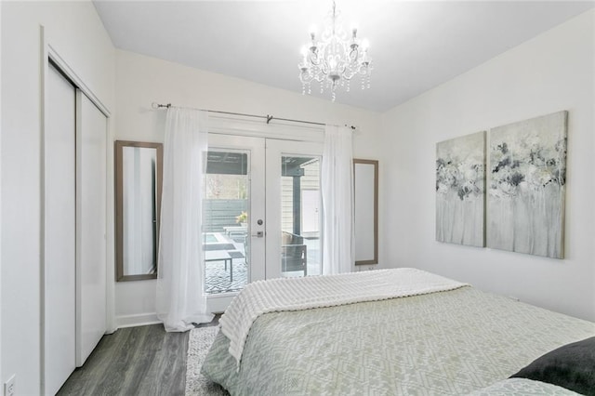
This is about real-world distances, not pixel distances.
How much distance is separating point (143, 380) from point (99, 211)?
4.84 ft

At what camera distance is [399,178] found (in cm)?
385

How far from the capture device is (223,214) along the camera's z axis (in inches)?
135

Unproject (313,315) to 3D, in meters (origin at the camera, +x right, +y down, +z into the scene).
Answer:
(0.08, 0.61, 1.51)

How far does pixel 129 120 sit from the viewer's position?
122 inches

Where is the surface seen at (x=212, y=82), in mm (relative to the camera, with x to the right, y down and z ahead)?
(-978, -1331, 3381)

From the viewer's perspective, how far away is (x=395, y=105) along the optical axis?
3.88m

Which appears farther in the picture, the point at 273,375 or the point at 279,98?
the point at 279,98

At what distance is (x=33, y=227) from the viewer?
1.50m

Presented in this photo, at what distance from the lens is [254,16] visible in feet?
7.77

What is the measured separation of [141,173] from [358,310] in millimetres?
2683

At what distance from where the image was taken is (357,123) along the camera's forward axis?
4074 millimetres

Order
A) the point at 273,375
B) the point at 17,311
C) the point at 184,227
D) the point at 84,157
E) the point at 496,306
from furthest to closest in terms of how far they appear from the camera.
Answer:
the point at 184,227
the point at 84,157
the point at 496,306
the point at 17,311
the point at 273,375

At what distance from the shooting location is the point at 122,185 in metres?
3.05

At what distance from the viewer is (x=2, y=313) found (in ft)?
4.00

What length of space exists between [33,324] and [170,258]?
159cm

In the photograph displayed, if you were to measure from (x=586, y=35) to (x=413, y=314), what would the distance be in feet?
7.24

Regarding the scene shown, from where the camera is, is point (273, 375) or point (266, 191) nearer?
point (273, 375)

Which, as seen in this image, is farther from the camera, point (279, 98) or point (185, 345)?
point (279, 98)

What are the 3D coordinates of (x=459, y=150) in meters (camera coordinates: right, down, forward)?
(1.61, -0.48, 2.92)

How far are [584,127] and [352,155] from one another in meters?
2.35

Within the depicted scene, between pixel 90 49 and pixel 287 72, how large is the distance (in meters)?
1.79

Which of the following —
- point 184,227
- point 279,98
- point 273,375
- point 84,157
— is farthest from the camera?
point 279,98
